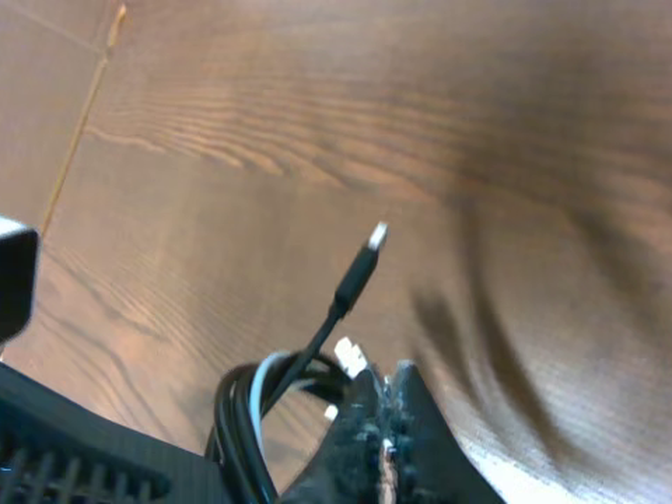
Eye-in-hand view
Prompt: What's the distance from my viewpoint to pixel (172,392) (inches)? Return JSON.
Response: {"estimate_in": 16.9}

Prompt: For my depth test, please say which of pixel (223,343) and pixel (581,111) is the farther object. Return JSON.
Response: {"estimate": "pixel (223,343)"}

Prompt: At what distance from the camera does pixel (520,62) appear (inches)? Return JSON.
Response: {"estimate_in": 10.6}

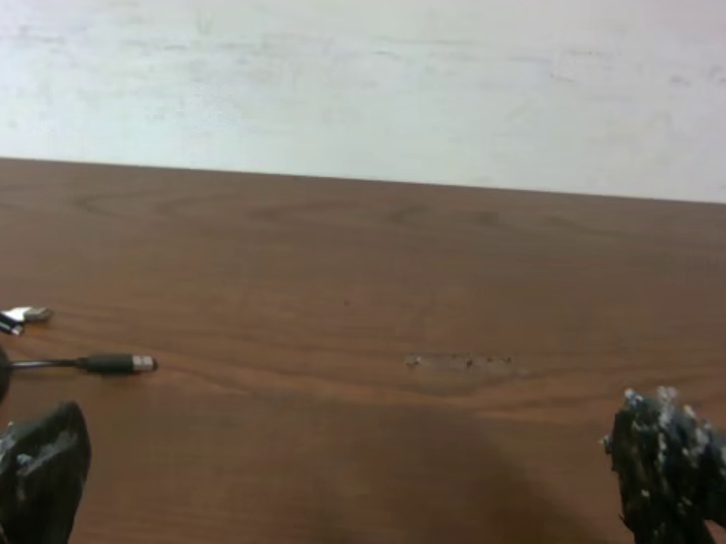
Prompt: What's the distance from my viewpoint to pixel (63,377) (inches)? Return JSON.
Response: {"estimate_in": 12.9}

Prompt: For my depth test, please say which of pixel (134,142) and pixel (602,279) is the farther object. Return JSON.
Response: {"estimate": "pixel (134,142)"}

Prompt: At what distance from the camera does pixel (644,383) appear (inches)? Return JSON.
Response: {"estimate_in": 13.7}

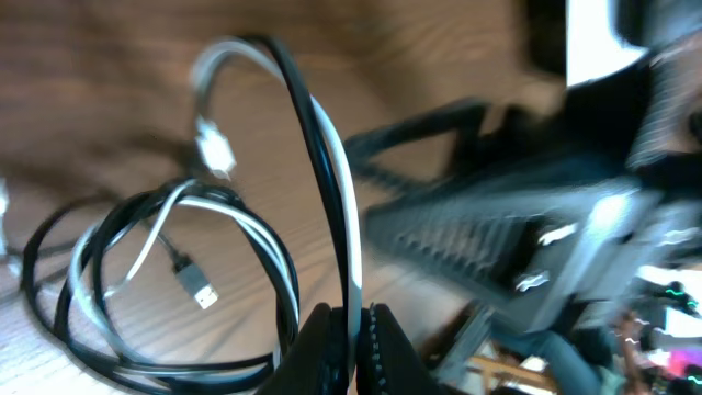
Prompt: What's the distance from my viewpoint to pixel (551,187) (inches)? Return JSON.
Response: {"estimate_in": 4.3}

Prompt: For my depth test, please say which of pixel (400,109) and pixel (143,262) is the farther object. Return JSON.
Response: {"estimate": "pixel (400,109)"}

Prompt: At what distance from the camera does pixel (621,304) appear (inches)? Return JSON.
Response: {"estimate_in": 5.4}

